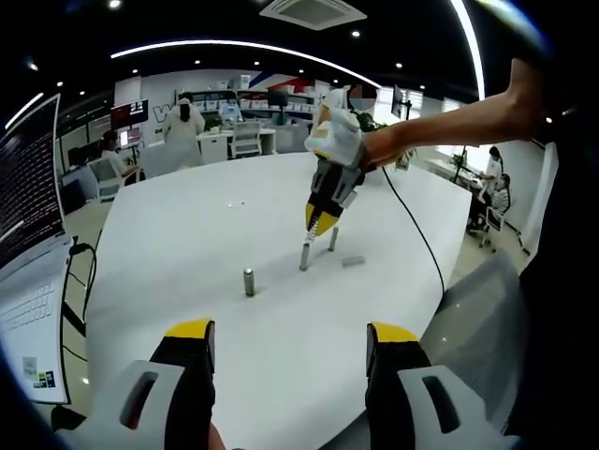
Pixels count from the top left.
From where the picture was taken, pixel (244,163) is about 103.9 cm away.
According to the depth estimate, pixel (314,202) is 33.5 cm from the camera.
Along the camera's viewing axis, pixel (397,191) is 84.5 cm out.
